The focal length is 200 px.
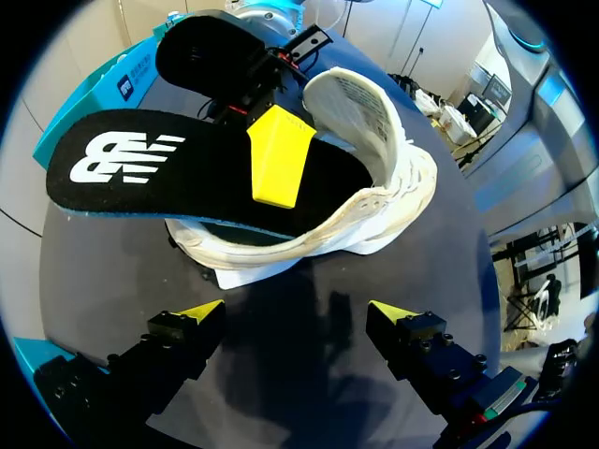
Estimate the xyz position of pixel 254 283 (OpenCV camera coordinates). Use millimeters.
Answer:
(-43, 54, 188)

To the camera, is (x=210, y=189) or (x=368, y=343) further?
(x=368, y=343)

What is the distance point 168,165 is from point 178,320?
0.062 m

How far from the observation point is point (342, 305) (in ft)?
0.616

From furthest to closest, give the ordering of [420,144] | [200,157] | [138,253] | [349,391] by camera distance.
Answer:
[420,144]
[138,253]
[349,391]
[200,157]

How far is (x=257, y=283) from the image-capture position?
18.8cm

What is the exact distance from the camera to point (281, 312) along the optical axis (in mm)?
181

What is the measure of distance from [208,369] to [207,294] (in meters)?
0.084

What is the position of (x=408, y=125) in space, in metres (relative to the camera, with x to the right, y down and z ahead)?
(0.211, -0.197, 0.298)

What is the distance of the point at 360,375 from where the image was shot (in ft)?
0.531

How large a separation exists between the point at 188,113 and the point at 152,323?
345 millimetres

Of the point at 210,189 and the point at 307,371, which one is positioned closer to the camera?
the point at 210,189

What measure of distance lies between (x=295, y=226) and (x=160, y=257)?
18.0cm

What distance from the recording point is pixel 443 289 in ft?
0.654

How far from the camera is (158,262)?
18.4 cm

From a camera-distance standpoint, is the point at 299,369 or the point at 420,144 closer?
the point at 299,369

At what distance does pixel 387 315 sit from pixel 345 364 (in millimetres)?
132

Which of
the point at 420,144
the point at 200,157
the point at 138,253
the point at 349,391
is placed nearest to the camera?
the point at 200,157

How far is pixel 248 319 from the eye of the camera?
17.6 cm

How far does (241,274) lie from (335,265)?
3.76 inches

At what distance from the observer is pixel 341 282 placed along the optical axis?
19.6 centimetres

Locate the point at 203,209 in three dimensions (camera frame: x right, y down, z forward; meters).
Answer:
(-0.038, -0.008, 0.073)

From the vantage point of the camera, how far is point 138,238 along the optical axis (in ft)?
0.620
